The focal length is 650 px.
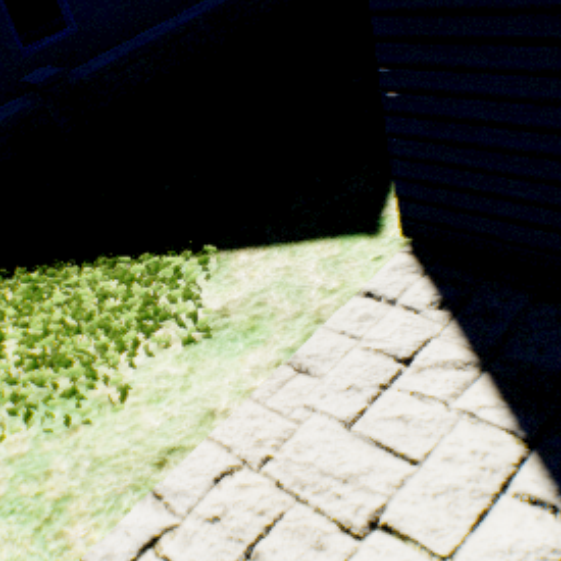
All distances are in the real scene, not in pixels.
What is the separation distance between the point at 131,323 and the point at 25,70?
6.23 metres

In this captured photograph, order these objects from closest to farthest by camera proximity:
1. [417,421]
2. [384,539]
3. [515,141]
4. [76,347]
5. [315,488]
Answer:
[384,539] < [315,488] < [417,421] < [515,141] < [76,347]

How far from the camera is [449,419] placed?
12.0 ft

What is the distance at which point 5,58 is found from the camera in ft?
29.5

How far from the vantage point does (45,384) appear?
4380 millimetres

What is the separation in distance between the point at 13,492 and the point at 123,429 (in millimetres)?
745

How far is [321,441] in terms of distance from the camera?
145 inches

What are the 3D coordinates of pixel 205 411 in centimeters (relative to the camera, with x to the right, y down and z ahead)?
(-49, 81, 404)

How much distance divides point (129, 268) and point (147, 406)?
1.67m

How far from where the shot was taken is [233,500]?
3.49 m

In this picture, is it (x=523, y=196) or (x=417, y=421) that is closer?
(x=417, y=421)

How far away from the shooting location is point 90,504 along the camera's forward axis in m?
3.64

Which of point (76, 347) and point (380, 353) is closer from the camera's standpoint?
point (380, 353)

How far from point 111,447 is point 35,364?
113cm

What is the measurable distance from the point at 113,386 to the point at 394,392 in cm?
187

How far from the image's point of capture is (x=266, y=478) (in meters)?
3.57

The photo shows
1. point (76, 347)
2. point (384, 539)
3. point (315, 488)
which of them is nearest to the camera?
point (384, 539)

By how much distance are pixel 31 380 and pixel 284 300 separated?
191cm

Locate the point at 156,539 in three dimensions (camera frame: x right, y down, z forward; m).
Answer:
(-0.67, 1.35, 3.39)

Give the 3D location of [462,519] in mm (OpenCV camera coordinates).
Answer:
(824, 1114, 3193)

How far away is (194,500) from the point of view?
3534mm

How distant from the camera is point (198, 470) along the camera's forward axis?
12.1 ft
